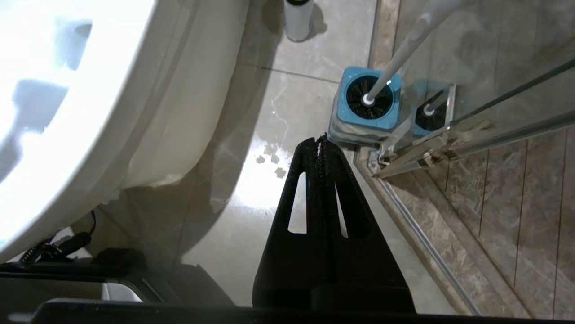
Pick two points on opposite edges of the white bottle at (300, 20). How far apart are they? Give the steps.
Actual span ≈ 5.2 cm
Opposite edges: (285, 20), (310, 20)
Span in pixels = 310 − 285 = 25 px
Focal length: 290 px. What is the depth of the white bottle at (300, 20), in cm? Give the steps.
Distance = focal length × actual span ÷ span in pixels = 290 × 5.2 ÷ 25 = 60.3 cm
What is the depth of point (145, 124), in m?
0.32
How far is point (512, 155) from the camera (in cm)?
60.6
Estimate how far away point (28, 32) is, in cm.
40.1
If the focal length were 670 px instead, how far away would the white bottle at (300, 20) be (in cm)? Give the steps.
Distance = focal length × actual span ÷ span in pixels = 670 × 5.2 ÷ 25 = 139.4 cm
